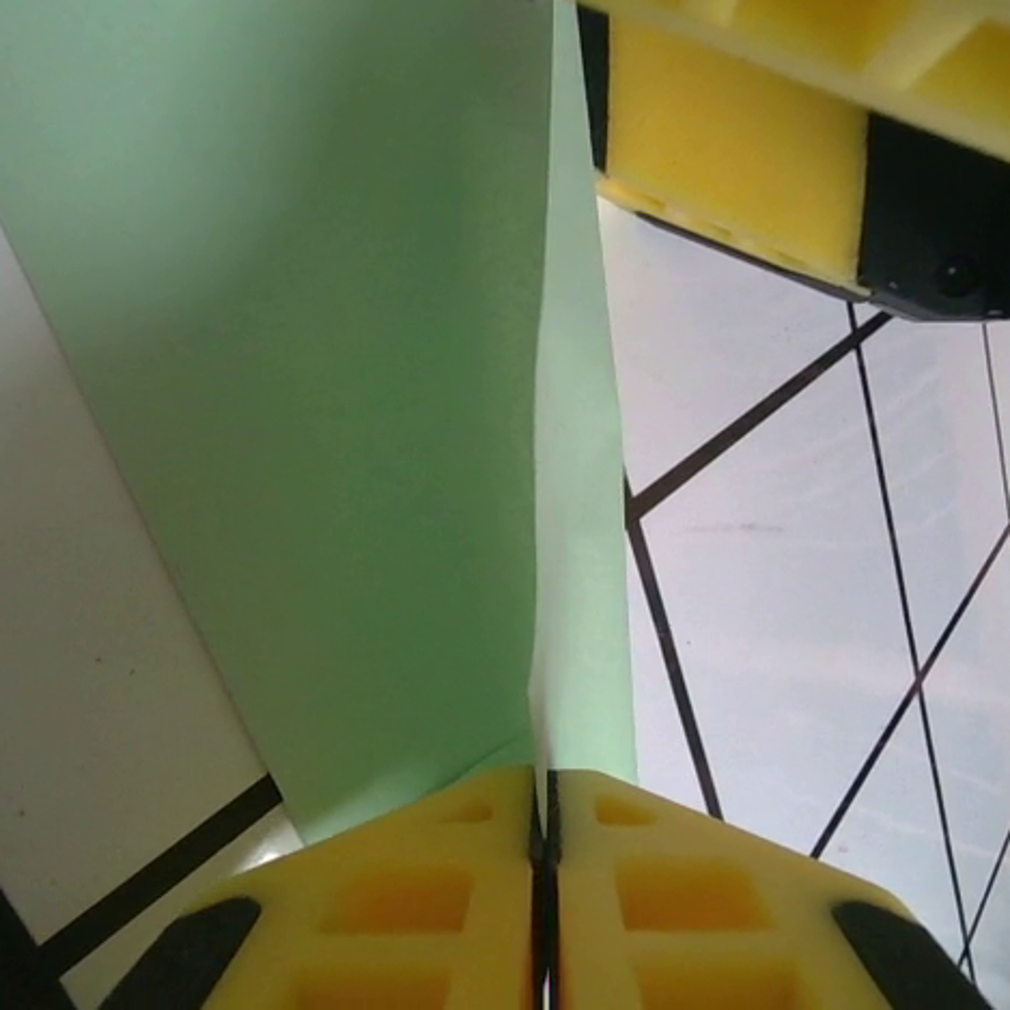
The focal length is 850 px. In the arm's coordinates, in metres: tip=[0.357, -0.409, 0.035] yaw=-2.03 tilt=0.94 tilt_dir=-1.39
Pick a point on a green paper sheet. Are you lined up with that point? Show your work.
Green paper sheet: at (268, 186)
Spot straight below the gripper: (409, 768)
Gap right in the picture ≈ -0.022 m
Gap up in the picture ≈ 0.069 m
Picture right, in the arm's axes = (cos(yaw), sin(yaw)) = (cos(-2.03), sin(-2.03)) = (-0.443, -0.896)
Picture up, in the arm's axes = (-sin(yaw), cos(yaw)) = (0.896, -0.443)
Move = gap right * picture right + gap up * picture up = -0.022 * (-0.443, -0.896) + 0.069 * (0.896, -0.443) = (0.072, -0.011) m
Goal = tip + move = (0.357, -0.409) + (0.072, -0.011) = (0.429, -0.420) m
Distance to move = sqrt(0.072^2 + (-0.011)^2) = 0.073 m
Lined up (within 0.02 m)? 0.073 >= 0.02, so no
